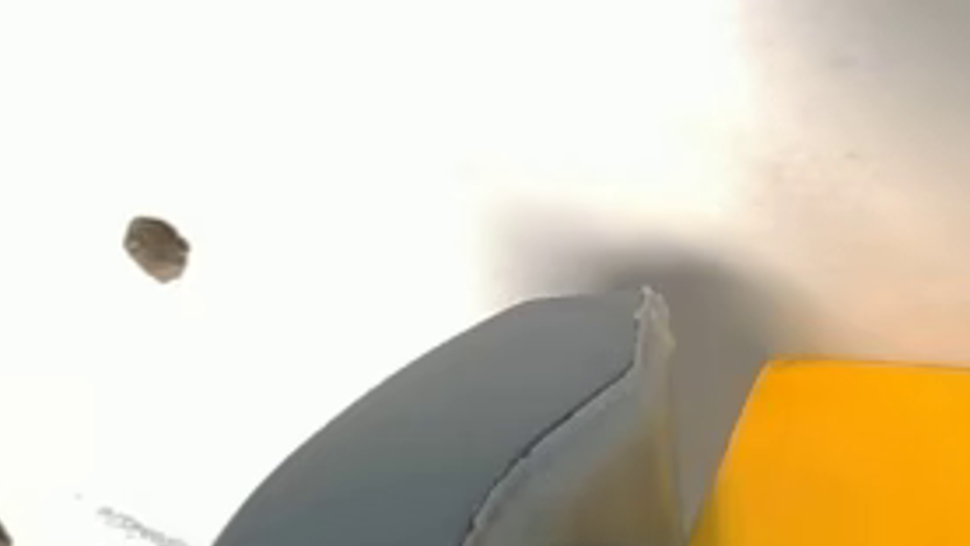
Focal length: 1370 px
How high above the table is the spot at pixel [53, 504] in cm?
0.0 cm

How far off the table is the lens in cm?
13.2 cm

